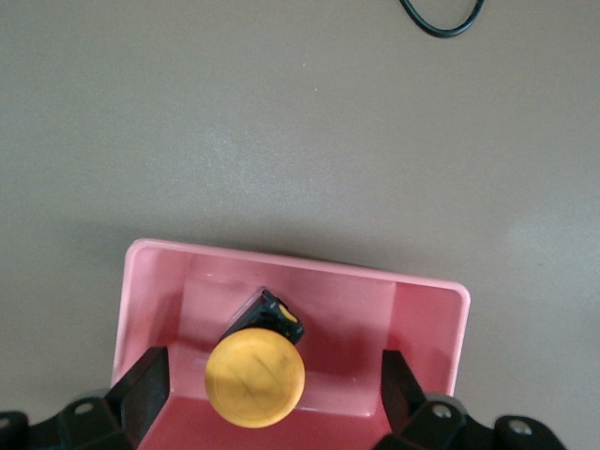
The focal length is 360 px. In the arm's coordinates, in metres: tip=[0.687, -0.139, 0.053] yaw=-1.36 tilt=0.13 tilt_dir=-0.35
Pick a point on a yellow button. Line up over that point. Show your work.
Yellow button: at (255, 367)
Going straight down, the gripper lands at: (278, 358)
Offset right in the image ≈ -0.009 m
Offset up in the image ≈ 0.006 m, ignoring height (the point only appears below the landing spot because of the viewpoint)
Image right, in the arm's axes = (cos(yaw), sin(yaw)) = (cos(-1.36), sin(-1.36)) = (0.209, -0.978)
Image up, in the arm's axes = (-sin(yaw), cos(yaw)) = (0.978, 0.209)
Move = offset right · image right + offset up · image up = -0.009 · (0.209, -0.978) + 0.006 · (0.978, 0.209) = (0.004, 0.010) m
Goal = tip + move = (0.687, -0.139) + (0.004, 0.010) = (0.691, -0.129) m
Length of the move = √(0.004² + 0.010²) = 0.011 m
Lined up before the move (within 0.02 m)? 0.011 < 0.02, so yes
